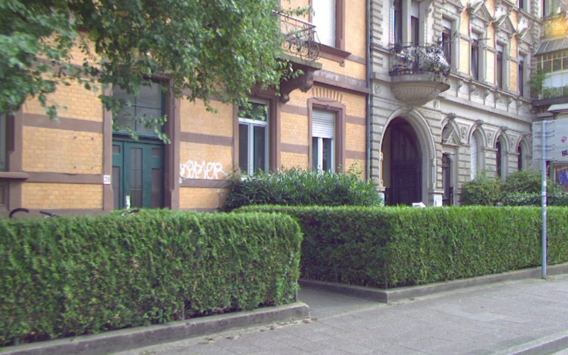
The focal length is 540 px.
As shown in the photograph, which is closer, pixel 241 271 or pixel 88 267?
pixel 88 267

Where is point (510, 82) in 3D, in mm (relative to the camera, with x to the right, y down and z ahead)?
(9549, -3843, 23163)

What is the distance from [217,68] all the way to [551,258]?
8.45m

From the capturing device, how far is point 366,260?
7895 mm

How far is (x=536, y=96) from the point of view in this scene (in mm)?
24626

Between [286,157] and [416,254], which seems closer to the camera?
[416,254]

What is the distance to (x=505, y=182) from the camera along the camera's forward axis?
69.3 feet

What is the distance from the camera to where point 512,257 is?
989 cm

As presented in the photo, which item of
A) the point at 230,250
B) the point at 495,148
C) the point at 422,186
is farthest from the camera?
the point at 495,148

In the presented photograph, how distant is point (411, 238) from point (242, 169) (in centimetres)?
604

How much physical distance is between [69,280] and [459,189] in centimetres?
1734

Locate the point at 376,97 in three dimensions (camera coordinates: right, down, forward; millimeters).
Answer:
(2755, -2293, 16297)

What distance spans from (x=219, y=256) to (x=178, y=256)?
0.50 metres

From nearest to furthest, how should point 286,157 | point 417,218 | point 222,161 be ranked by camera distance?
point 417,218 → point 222,161 → point 286,157

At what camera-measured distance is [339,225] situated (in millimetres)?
8280

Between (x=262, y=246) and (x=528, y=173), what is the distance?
1857 cm

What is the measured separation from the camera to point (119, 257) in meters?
4.98

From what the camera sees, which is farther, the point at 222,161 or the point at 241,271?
the point at 222,161

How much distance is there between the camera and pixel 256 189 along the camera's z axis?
11925 mm

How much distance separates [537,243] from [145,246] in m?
8.11

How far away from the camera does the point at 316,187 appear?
40.3ft

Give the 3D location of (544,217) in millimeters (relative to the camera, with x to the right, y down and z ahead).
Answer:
(4996, 741, 10463)

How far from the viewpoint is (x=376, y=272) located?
25.6 ft
